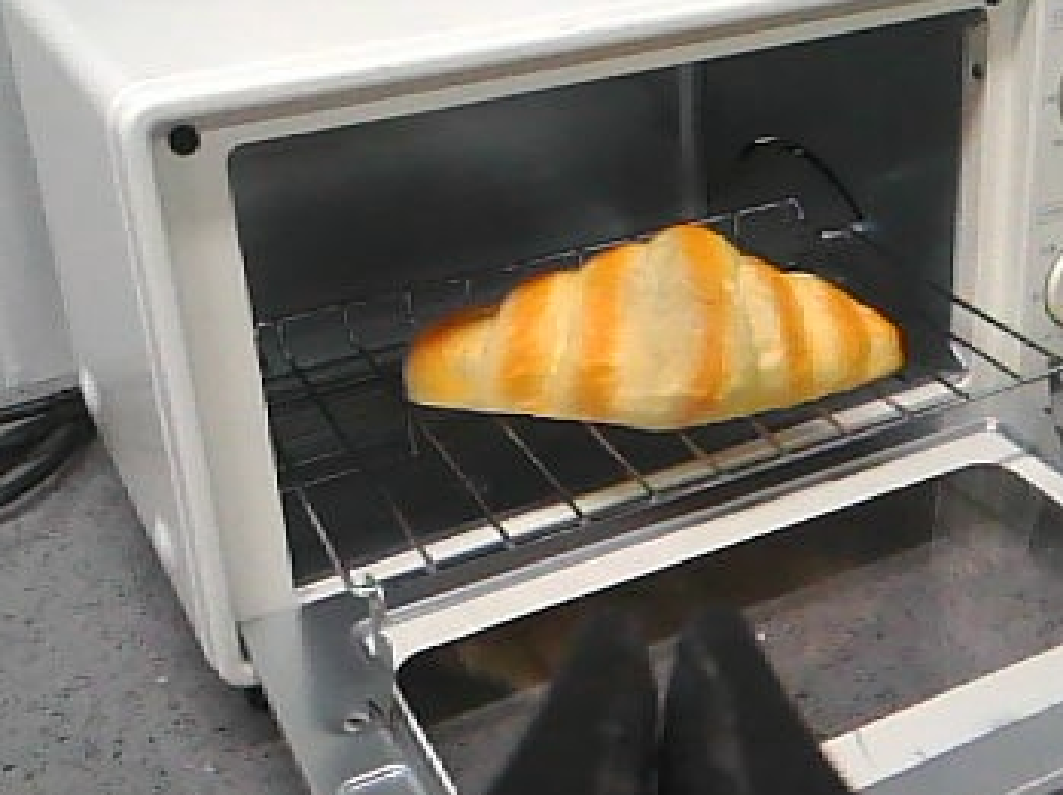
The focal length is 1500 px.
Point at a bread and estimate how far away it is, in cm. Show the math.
Position in the image: (674, 330)
Edges: (410, 389), (837, 292)
Apparent size = √((837 - 410)² + (389 - 292)²) = 438 px
Real size ≈ 13.8 cm
Depth = focal length · real size / apparent size = 1500 · 13.8 / 438 = 47.3 cm
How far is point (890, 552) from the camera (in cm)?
52.9
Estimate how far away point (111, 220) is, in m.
0.405
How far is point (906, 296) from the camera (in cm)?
57.4
